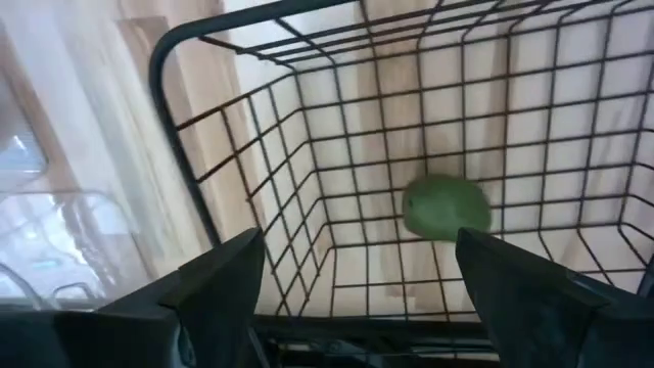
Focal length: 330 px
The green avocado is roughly 66 millimeters across.
